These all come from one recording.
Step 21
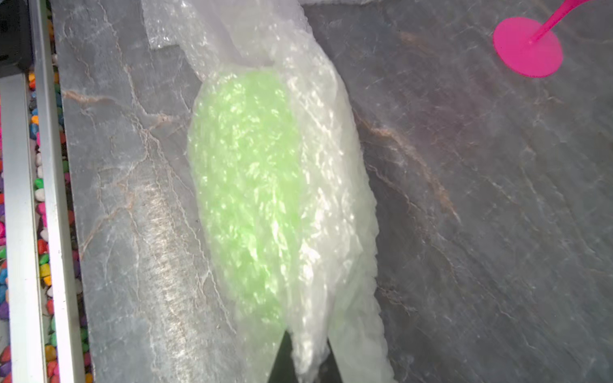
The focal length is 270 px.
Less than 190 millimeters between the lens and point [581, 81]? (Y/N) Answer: N.
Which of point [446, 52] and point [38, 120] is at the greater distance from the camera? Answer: Point [446, 52].
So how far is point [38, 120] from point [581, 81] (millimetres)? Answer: Approx. 533 millimeters.
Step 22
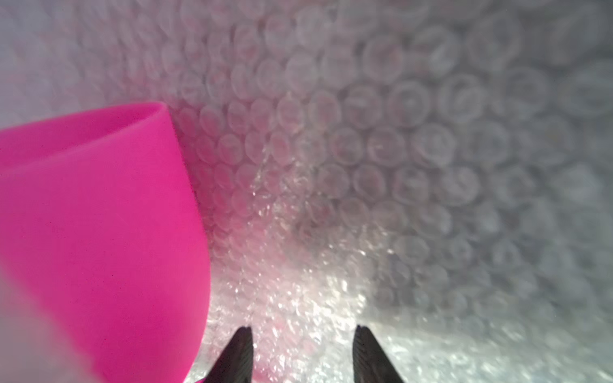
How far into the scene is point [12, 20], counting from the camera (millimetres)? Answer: Approx. 110 millimeters.
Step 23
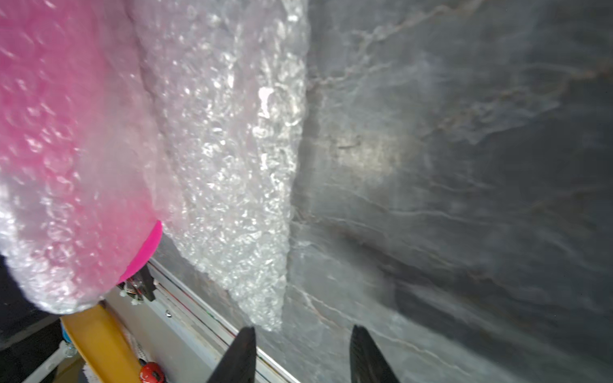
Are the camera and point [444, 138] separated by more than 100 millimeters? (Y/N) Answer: N.
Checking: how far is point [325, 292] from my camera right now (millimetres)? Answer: Approx. 122 millimeters.
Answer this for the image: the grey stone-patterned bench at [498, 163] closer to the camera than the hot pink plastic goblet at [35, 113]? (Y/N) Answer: Y.
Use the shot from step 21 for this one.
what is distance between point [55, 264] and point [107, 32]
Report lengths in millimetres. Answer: Approx. 210 millimeters.
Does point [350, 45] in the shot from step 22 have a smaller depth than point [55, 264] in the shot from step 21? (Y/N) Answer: Y.
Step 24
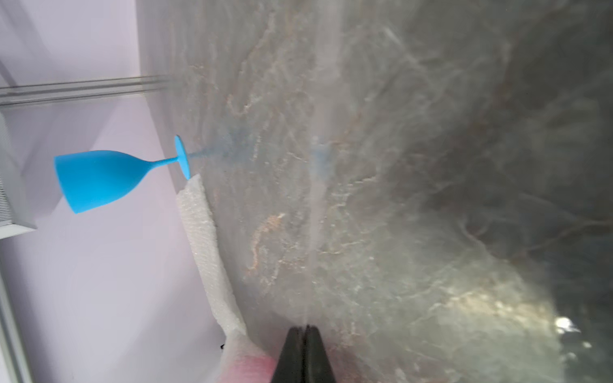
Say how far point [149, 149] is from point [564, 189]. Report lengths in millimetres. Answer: Approx. 844 millimeters.
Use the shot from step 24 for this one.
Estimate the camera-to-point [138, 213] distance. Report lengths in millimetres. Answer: Approx. 705 millimeters.
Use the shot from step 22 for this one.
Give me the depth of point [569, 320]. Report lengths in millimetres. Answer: Approx. 77 millimeters.
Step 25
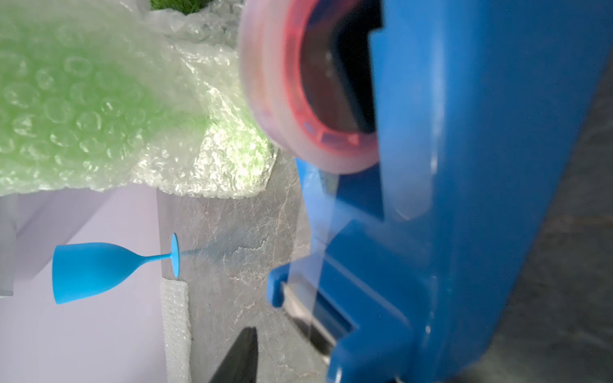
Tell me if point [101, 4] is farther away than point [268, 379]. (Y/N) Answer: N.
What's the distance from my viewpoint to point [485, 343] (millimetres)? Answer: Approx. 70 millimeters.
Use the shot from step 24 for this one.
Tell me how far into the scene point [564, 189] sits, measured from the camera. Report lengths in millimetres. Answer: Approx. 67 millimeters.
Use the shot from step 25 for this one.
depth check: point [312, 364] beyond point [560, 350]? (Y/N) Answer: Y.
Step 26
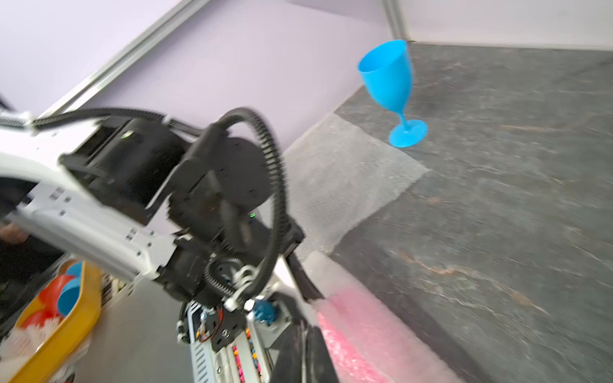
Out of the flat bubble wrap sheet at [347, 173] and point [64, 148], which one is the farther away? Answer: The flat bubble wrap sheet at [347, 173].
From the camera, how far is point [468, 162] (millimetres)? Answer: Approx. 448 millimeters.
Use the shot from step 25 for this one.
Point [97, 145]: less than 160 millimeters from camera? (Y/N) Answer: Y.
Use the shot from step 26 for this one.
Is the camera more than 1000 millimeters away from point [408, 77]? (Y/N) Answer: N.
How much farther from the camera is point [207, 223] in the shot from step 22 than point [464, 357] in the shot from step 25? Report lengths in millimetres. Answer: 52 millimeters.
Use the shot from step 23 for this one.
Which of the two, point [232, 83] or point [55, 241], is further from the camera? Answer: Point [55, 241].
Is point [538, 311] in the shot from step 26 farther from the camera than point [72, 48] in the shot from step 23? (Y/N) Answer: Y.
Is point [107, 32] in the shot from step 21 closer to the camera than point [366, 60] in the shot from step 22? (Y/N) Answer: N.
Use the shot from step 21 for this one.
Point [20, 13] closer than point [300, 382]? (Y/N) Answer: N.
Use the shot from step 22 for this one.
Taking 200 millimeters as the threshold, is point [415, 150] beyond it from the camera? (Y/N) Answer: N.
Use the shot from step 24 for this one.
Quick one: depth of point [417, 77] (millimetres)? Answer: Approx. 90 millimeters.
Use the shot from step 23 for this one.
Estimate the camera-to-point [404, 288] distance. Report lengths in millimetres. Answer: Approx. 95 millimeters.
